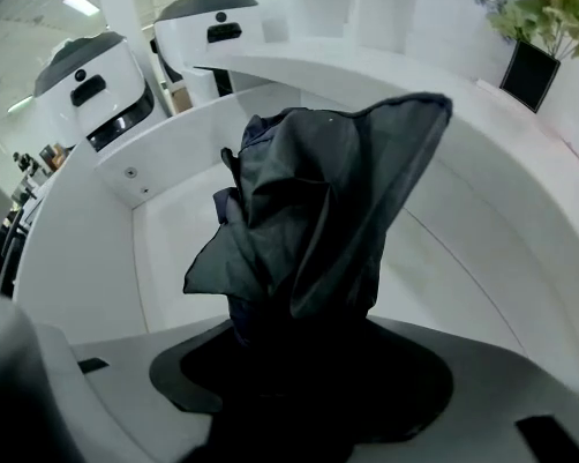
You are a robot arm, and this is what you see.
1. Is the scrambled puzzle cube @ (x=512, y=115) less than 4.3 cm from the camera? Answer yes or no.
This image doesn't seem to have a scrambled puzzle cube in it.
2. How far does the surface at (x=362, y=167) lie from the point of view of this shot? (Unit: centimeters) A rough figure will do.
approx. 7 cm
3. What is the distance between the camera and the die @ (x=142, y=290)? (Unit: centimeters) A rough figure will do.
This image doesn't seem to have a die in it.
